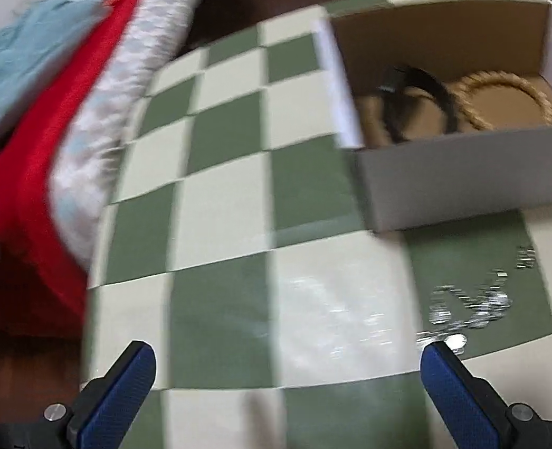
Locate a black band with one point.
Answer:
(416, 98)

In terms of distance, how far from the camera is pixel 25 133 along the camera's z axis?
39.4 cm

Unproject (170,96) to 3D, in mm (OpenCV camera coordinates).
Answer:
(-120, -148, 337)

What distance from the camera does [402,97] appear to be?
0.634 ft

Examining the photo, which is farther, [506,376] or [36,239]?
[36,239]

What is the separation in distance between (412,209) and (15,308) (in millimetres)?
671

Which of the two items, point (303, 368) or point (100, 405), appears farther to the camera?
point (303, 368)

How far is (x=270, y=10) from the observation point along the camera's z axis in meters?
1.357

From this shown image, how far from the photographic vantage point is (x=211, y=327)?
185mm

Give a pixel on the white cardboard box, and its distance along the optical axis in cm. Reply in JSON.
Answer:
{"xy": [495, 176], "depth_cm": 12.5}

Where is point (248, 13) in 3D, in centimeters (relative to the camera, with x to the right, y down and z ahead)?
(-14.9, -110.0, 142.4)

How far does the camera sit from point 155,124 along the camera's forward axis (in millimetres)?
318

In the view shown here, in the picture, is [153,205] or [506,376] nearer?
[506,376]

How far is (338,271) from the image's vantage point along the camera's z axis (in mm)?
174

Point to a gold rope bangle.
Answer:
(505, 93)

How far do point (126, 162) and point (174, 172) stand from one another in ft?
0.263

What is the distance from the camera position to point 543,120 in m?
0.162

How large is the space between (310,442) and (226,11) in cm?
196.9

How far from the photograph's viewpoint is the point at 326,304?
0.167 m

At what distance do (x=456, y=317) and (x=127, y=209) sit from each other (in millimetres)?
264
